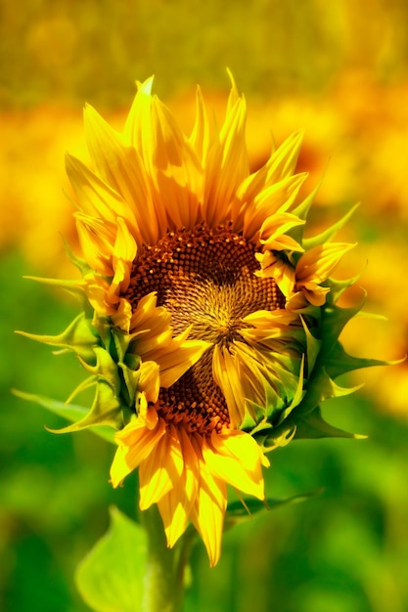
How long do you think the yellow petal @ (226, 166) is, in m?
around 0.047 metres

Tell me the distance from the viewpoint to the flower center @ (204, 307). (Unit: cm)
I'd estimate 43.1 centimetres.

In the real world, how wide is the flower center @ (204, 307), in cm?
That'd be about 7.4 centimetres.

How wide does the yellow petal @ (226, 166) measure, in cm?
I'd put it at 1.5 centimetres.

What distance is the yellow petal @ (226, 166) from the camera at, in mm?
438 millimetres, roughly.

